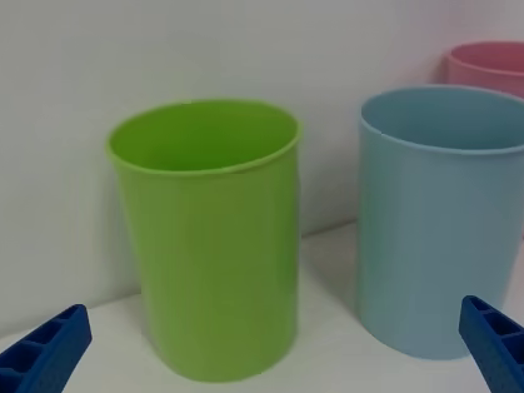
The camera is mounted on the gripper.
(1) What's the depth to the light blue bin near (444,194)? (in centimetres) Reply in plain English.
Solution: That's 38.8 cm.
(2) Judging by the image, how wide do you think the light blue bin near (444,194) is? (in centimetres) Reply in plain English.
Solution: That'd be about 14.6 cm.
(3) Length of the light blue bin near (444,194) (longest side)? (in centimetres) Reply in plain English.
Solution: Somewhere around 26.9 cm.
